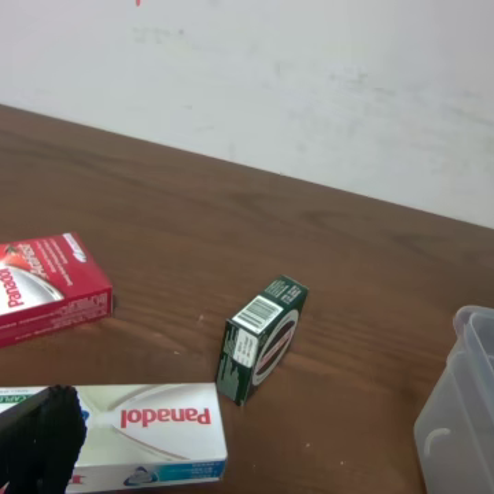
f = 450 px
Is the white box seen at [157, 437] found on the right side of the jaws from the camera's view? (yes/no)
no
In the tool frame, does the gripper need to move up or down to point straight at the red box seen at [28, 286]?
In the tool frame, the vertical direction toward the red box seen at [28, 286] is down.
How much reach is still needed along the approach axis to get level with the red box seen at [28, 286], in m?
Still 0.177 metres.
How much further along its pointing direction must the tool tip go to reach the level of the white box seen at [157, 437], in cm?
Roughly 9.1 centimetres ahead of the tips.
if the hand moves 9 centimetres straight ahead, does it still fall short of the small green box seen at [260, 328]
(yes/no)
yes
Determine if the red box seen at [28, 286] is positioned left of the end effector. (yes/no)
yes
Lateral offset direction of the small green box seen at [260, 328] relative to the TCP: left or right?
Left.
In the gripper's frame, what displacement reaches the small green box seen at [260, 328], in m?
Go 0.013 metres left, 0.085 metres down and 0.142 metres forward.
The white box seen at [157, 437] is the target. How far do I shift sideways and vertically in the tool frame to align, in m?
The sideways and vertical offset from the gripper's axis to the white box seen at [157, 437] is 0.064 metres left and 0.116 metres down.
